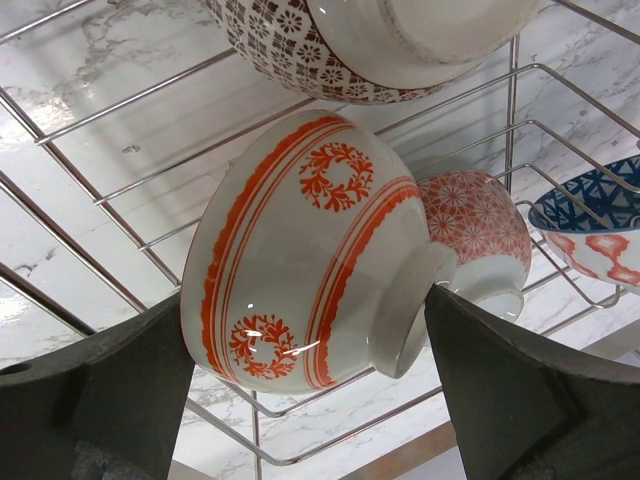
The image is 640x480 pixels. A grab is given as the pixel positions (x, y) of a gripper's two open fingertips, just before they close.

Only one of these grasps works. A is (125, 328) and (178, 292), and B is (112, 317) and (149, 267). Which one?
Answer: B

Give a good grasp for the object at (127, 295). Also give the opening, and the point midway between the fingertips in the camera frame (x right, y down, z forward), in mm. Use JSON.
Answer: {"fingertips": [[107, 303], [148, 282]], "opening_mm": 26, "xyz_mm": [-106, 29, 217]}

